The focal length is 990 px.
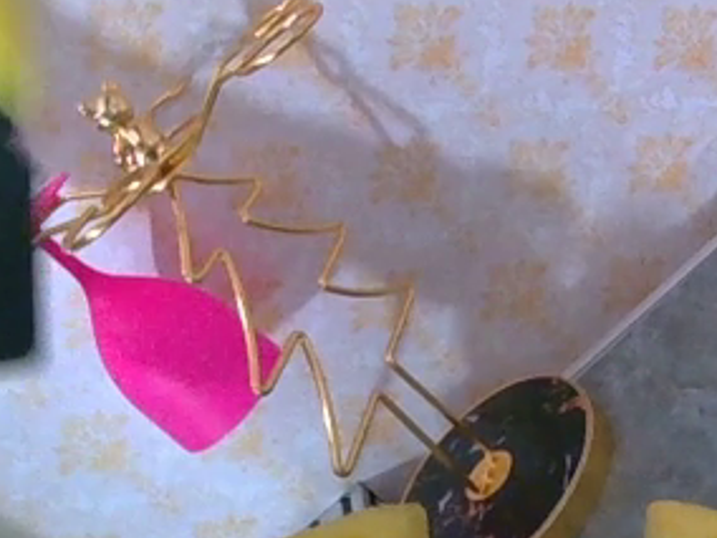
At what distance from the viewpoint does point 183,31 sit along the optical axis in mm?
633

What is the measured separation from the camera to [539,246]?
709 mm

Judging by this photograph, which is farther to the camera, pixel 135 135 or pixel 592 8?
pixel 592 8

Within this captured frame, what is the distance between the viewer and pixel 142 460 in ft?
2.428

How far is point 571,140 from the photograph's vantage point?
68.2 cm

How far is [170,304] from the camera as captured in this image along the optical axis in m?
0.604

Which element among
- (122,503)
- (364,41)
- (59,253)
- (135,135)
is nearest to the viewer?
(135,135)

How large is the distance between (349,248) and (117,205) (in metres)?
0.212

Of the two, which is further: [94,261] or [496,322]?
[496,322]

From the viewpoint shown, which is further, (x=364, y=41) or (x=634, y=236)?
(x=634, y=236)

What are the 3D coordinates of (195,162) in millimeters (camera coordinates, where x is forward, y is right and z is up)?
(664, -103, 70)

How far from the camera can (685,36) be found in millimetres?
661

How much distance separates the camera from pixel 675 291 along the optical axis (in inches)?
24.82

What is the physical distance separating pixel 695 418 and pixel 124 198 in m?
0.324

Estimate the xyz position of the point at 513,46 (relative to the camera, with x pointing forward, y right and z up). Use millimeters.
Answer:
(654, 105, 150)

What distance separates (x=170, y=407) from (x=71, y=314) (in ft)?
0.402

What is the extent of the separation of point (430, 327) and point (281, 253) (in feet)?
0.394

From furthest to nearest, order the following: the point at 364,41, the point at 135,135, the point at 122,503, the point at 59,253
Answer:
the point at 122,503 → the point at 364,41 → the point at 59,253 → the point at 135,135

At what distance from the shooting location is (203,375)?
0.606 m

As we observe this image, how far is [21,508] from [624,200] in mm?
472

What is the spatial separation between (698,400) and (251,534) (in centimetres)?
37.0

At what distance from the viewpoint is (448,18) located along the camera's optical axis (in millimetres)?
644

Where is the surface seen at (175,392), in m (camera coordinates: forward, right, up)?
(0.608, -0.103, -0.070)
